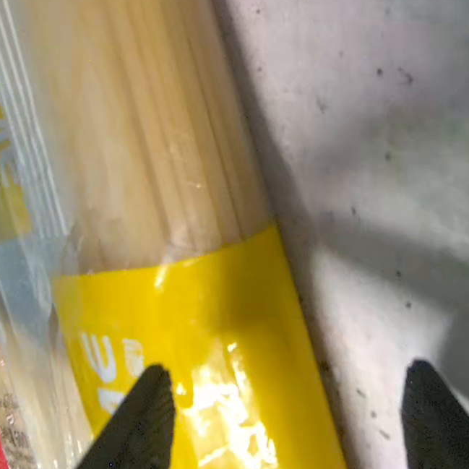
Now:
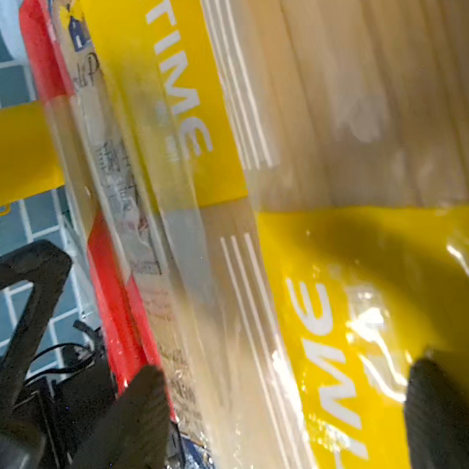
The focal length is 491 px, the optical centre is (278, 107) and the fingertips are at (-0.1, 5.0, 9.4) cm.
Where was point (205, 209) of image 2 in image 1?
[28, 238]
